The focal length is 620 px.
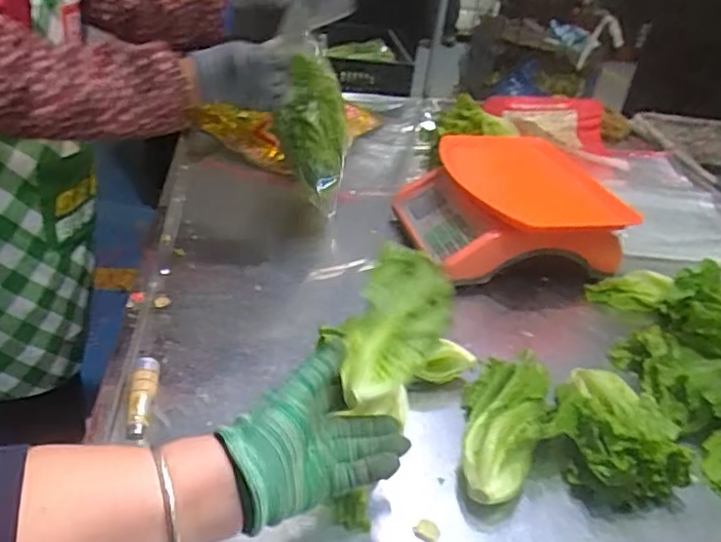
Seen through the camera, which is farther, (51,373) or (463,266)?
(51,373)

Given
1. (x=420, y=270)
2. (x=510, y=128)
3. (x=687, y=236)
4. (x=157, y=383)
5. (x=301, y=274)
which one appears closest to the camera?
(x=420, y=270)

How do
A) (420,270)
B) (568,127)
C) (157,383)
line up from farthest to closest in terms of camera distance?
(568,127) > (157,383) > (420,270)

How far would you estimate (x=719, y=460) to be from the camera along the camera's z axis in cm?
65.2

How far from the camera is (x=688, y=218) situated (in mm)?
1165

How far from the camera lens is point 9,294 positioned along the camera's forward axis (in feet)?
2.932

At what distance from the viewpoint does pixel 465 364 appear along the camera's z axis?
70.0 cm

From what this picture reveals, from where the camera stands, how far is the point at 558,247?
886 mm

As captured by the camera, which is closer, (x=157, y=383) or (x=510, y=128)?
(x=157, y=383)

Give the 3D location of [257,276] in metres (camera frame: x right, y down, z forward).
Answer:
(-0.143, 0.007, 0.860)

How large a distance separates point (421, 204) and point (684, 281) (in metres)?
0.399

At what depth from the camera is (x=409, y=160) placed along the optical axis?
1316 mm

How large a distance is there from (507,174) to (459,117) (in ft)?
0.728

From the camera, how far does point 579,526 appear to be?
1.887ft

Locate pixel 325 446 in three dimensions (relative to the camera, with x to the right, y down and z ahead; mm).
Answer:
(-24, 124, 434)

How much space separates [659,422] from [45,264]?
2.776ft

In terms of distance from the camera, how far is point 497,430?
1.942ft

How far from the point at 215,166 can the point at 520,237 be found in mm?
578

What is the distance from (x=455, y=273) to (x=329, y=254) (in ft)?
0.619

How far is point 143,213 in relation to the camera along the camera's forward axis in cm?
231.8

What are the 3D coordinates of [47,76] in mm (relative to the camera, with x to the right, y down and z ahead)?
(-333, -206, 654)

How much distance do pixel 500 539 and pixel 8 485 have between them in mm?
416

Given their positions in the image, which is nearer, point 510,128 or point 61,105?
point 61,105
